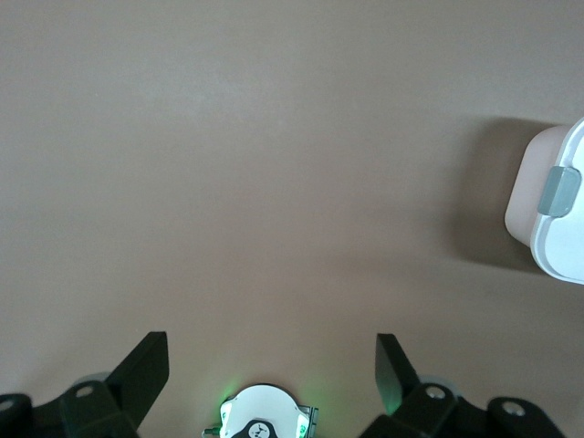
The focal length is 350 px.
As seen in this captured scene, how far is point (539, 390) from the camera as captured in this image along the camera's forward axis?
0.682 m

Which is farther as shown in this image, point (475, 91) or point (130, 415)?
point (475, 91)

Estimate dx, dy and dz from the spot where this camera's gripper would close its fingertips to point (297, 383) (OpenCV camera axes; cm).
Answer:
(1.7, 27.0, 56.3)

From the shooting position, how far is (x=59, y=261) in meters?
0.705

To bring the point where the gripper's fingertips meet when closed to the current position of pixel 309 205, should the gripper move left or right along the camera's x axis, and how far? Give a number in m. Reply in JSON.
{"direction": "right", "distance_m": 0.037}

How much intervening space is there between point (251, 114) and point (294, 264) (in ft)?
0.928

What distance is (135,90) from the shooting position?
616 millimetres

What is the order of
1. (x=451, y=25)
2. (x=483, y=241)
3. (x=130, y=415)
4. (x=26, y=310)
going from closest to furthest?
(x=130, y=415) < (x=451, y=25) < (x=483, y=241) < (x=26, y=310)

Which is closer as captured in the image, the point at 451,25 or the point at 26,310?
the point at 451,25

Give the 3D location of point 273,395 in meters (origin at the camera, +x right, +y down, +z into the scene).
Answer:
(-0.043, 0.342, 0.696)

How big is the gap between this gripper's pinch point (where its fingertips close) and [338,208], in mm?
493

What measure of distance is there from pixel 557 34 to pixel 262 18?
1.538 ft

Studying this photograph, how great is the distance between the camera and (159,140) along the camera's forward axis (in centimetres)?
63.5

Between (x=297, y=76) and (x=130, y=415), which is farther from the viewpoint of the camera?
(x=297, y=76)

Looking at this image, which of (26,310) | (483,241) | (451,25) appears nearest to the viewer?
(451,25)

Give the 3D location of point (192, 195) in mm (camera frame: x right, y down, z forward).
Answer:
(-191, -50, 657)

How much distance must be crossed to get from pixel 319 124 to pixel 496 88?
0.968 ft

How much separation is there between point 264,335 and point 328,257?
209 millimetres

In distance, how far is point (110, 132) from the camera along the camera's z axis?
63.7cm

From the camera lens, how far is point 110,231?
68.1 centimetres

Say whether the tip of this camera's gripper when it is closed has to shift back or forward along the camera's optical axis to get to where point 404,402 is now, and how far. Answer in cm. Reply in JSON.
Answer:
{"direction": "back", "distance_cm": 6.0}

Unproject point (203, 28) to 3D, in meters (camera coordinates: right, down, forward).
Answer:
(-0.153, -0.323, 0.585)

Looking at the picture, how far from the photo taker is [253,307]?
2.292 feet

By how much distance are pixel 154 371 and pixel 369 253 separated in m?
0.551

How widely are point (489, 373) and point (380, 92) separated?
0.574 m

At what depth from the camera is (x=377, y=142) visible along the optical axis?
1.997ft

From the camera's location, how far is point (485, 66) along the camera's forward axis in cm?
56.8
